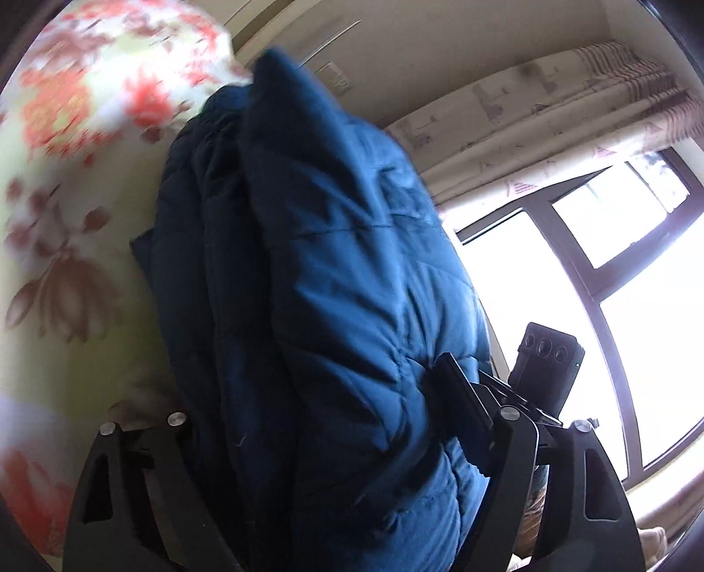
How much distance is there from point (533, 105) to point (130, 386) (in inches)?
52.58

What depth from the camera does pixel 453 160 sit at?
865 millimetres

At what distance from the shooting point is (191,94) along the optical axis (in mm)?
186

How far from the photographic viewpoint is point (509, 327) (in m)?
1.052

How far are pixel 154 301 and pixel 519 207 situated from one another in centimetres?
139.7

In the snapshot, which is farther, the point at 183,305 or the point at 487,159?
the point at 487,159

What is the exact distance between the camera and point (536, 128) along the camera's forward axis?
2.315 ft

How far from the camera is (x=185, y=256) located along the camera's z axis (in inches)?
3.77

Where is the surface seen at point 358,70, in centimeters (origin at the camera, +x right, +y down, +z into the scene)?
(2.2, -96.0, 89.9)

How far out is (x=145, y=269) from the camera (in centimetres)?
10.3

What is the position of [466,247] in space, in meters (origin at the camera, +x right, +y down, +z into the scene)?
(0.564, -0.220, 1.269)

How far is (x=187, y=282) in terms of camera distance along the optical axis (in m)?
0.094

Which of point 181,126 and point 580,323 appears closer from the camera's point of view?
point 181,126

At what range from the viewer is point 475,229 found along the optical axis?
121.5cm

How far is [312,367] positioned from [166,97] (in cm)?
26.2

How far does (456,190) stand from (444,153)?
0.276m

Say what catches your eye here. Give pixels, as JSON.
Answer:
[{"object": "bedspread", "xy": [66, 197]}, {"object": "window", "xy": [593, 308]}, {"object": "jacket", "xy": [335, 286]}]

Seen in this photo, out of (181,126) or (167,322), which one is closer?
(167,322)
